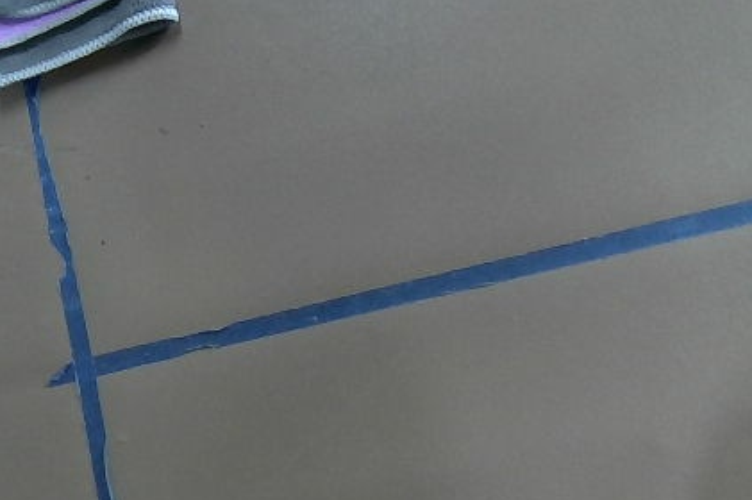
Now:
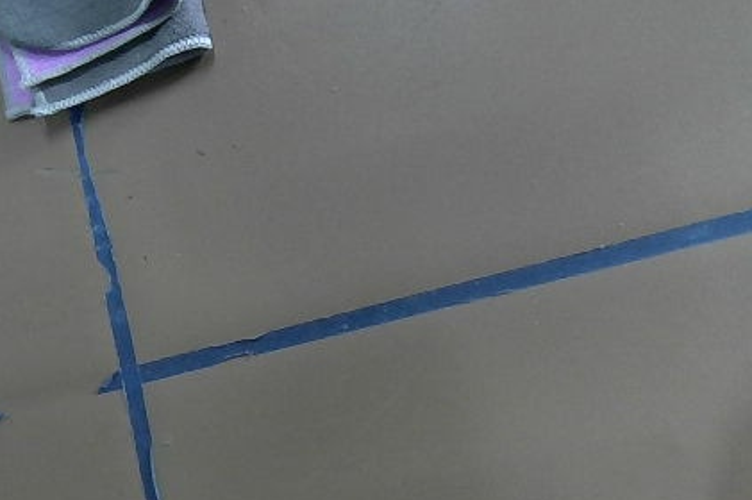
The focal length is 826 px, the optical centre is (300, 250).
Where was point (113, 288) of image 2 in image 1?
[67, 274]
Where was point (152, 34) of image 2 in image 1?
[115, 4]
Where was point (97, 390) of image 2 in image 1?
[48, 382]
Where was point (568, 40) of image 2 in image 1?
[554, 21]
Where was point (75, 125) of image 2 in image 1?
[30, 99]
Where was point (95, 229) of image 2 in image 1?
[49, 211]
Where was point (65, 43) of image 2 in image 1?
[20, 11]
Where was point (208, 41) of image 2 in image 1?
[174, 13]
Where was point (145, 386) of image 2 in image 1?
[100, 379]
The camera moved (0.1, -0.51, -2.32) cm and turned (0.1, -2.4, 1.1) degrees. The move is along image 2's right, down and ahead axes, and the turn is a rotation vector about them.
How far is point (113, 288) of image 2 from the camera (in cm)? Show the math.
Same point in image 1: (67, 274)
Lens distortion: small
Without the rotation = (67, 274) rotated by (-0.1, 2.4, -1.1) degrees = (104, 279)
Disparity in x = 104 - 113 = -9 px, too small to triangulate
Estimated depth ≈ 42.8 cm
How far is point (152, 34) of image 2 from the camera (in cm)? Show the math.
Same point in image 1: (115, 4)
Lens distortion: small
Without the rotation = (115, 4) rotated by (-0.1, 2.4, -1.1) degrees = (146, 11)
Disparity in y = 11 - 34 = -23 px
Pixels from centre = 11 - 250 = -239 px
Depth = (focal length * move down - pixels from centre * move ahead) / disparity = (826 * (-0.51) - (-239) * (-2.32)) / (-23) = (-421.26 - 554.48) / (-23) = -975.74 / (-23) = 42.4 cm
